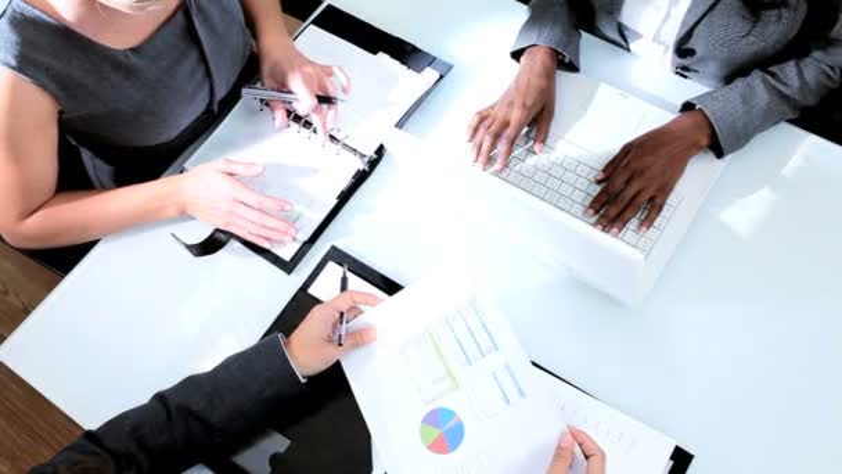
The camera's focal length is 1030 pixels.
**Give an estimate of the overall length of the black and silver pen located at (284, 96). Tell me briefly.**
I'd say 0.14 meters.

**I'm about to grab the white laptop. How wide is it? Tell me briefly.**
0.33 meters wide.

**Quick one: depth of the white laptop? Tell me briefly.**
The depth is 1.44 meters.

